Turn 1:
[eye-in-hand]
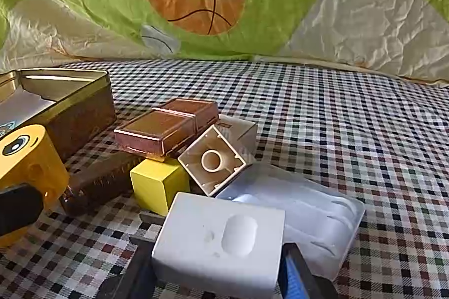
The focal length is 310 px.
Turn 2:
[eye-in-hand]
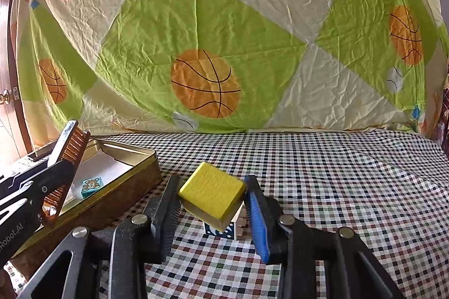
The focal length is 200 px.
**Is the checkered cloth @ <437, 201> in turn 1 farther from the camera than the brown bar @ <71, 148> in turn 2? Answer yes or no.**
yes

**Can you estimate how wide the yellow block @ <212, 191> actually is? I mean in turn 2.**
31 mm

